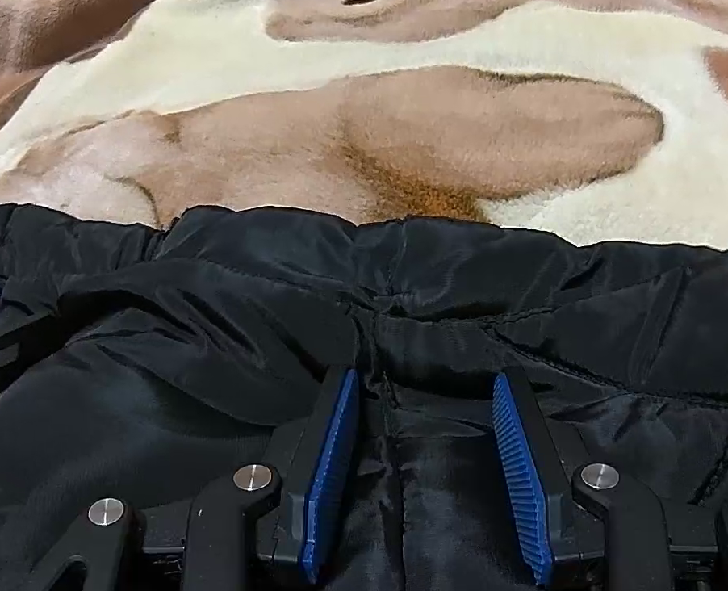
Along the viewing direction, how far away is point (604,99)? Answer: 20.3 cm
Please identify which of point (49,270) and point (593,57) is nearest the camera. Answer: point (49,270)
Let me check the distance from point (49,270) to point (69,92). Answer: 22.9 cm
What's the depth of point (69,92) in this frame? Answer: 31.3 cm
